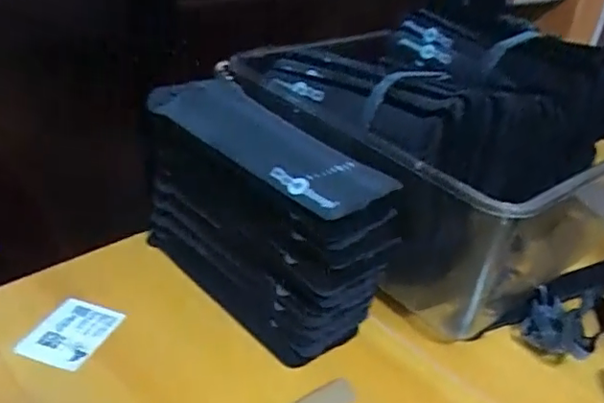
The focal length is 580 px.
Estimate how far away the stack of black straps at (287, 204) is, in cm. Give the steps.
Endpoints: (149, 96), (396, 244)
Real span ~ 22.3 cm
Span in the image = sqrt((396 - 149)**2 + (244 - 96)**2) = 288 px
Depth = focal length * real span / span in the image = 580 * 22.3 / 288 = 44.9 cm
